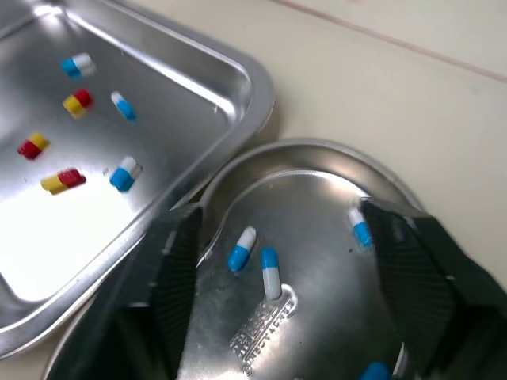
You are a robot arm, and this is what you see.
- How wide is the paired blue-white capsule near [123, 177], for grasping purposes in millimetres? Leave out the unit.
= 12
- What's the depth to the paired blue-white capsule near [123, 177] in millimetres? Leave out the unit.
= 179
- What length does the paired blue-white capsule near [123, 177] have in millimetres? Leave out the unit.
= 19
